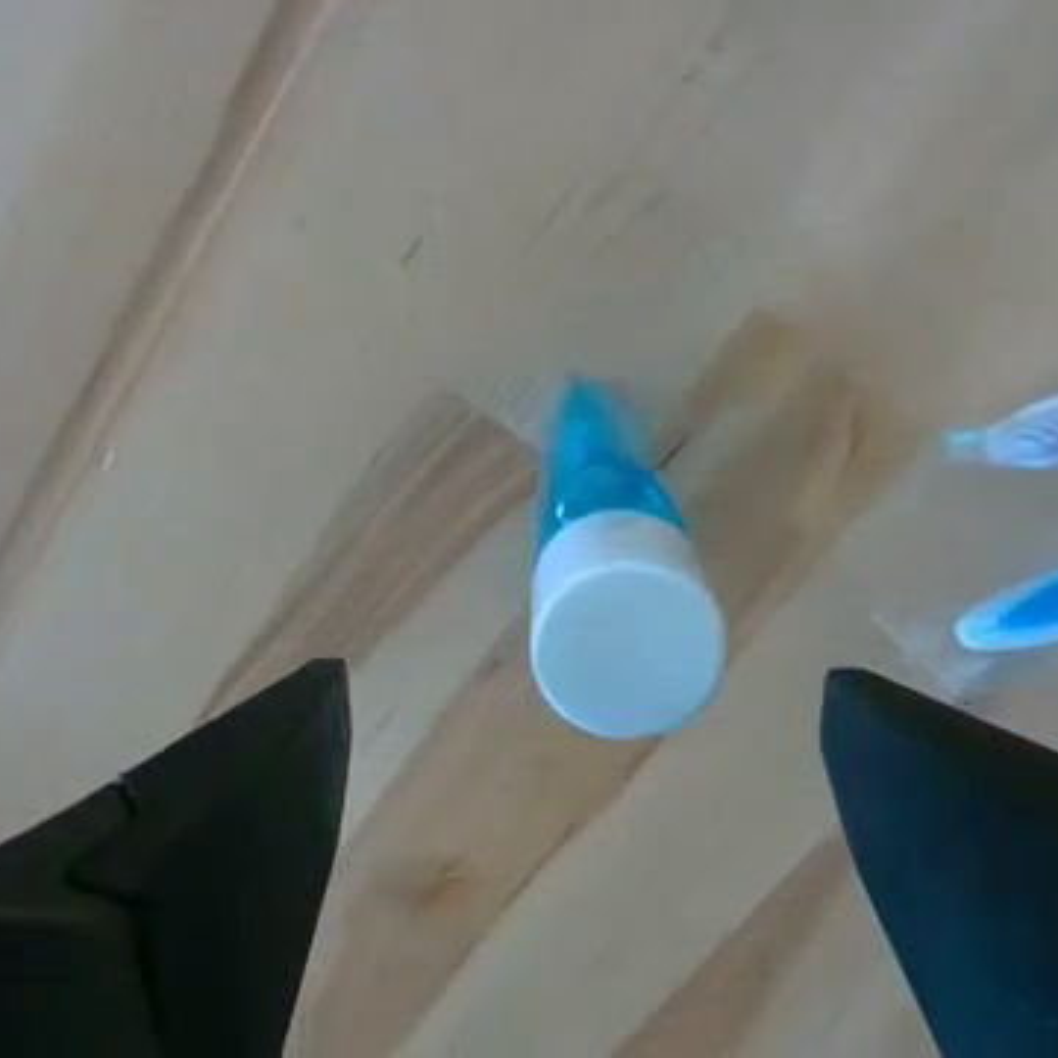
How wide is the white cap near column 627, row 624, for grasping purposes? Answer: 0.021 m
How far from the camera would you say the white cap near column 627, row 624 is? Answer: 0.107 m
